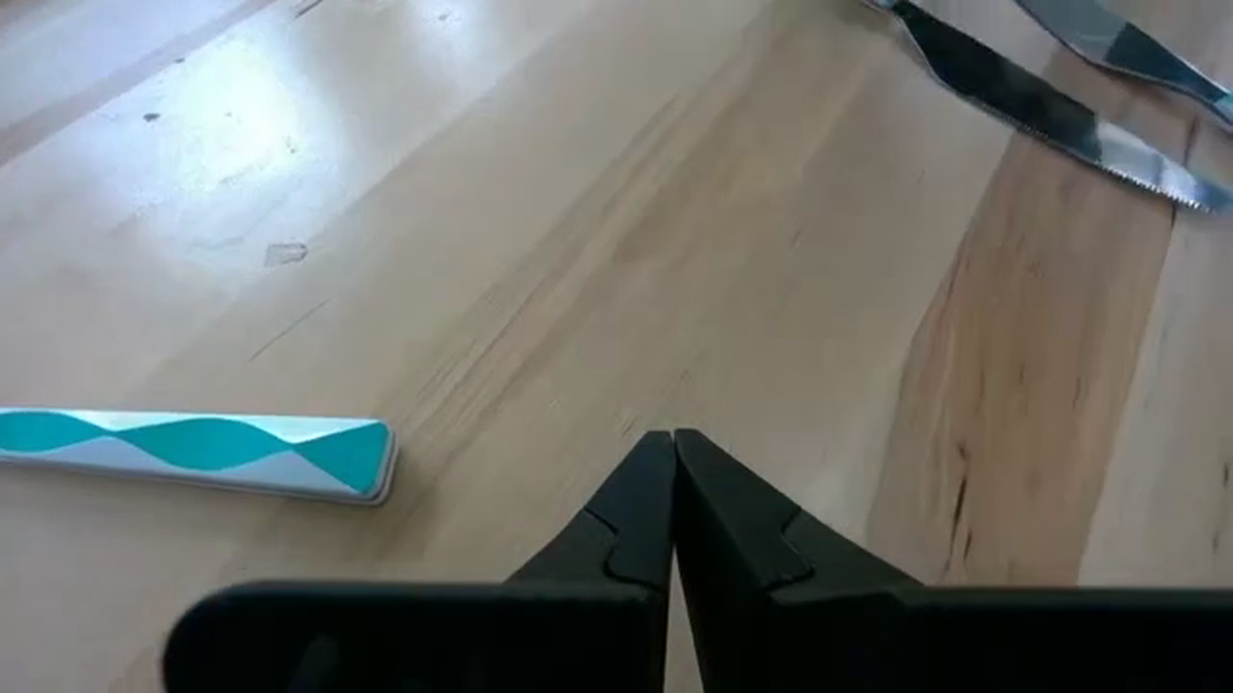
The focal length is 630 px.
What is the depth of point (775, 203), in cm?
16.2
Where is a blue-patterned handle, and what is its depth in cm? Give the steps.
Location: (305, 455)
Opposite edges: (194, 479), (198, 414)
Size in pixels = sqrt((198 - 194)**2 + (479 - 414)**2) = 65 px
Real size ~ 1.2 cm
Depth = focal length * real size / size in pixels = 630 * 1.2 / 65 = 11.6 cm
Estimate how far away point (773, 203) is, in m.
0.16
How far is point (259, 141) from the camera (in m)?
0.17
